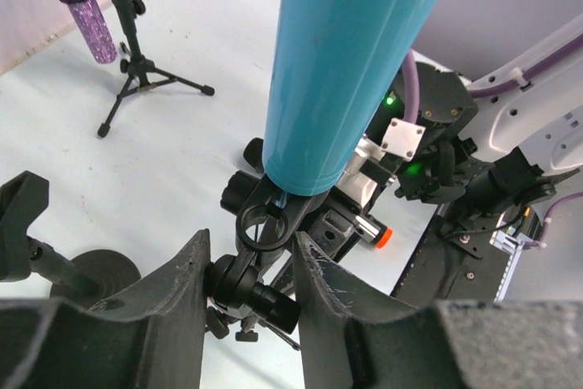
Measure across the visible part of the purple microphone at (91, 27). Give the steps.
Real size ≈ 3.8 cm
Opposite edges: (81, 33), (104, 20)
Size in the image = √((104 - 81)² + (33 - 20)²) = 26 px
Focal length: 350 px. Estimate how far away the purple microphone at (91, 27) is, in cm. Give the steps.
Distance = focal length × real size / size in the image = 350 × 3.8 / 26 = 51.2 cm
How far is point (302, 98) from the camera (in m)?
0.087
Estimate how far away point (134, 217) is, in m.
0.491
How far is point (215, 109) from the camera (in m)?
0.587
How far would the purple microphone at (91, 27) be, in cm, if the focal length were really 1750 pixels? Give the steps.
Distance = focal length × real size / size in the image = 1750 × 3.8 / 26 = 255.8 cm
